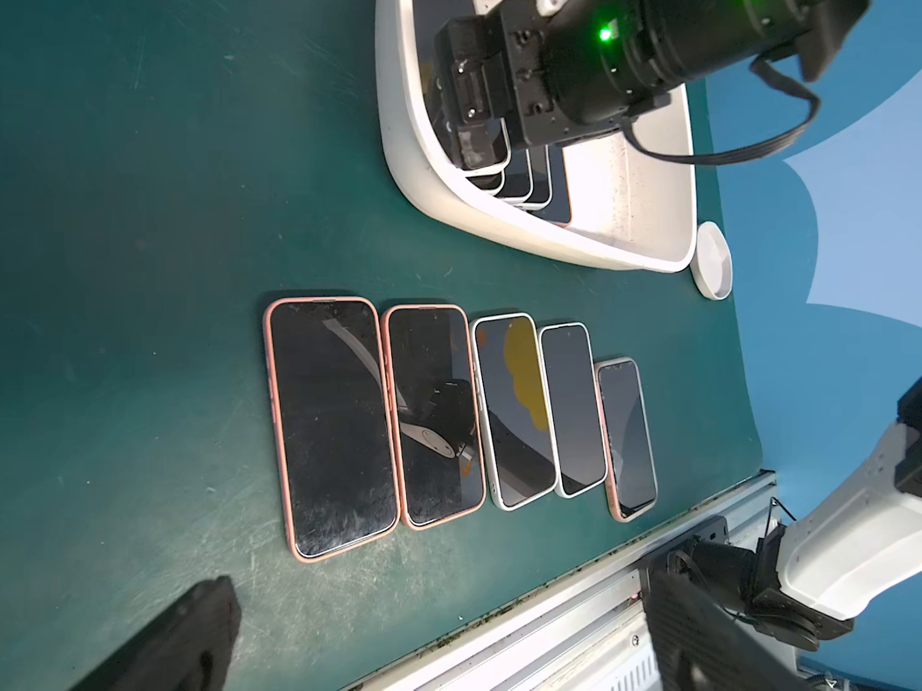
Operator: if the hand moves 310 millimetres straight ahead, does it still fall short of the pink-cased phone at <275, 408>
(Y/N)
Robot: N
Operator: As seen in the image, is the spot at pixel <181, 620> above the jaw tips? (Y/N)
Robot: N.
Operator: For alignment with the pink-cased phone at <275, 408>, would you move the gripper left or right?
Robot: That's left.
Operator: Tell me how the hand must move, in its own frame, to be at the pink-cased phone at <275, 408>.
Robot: Move 99 millimetres left, 59 millimetres down and 145 millimetres forward.
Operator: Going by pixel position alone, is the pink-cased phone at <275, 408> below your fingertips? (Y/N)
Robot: N.
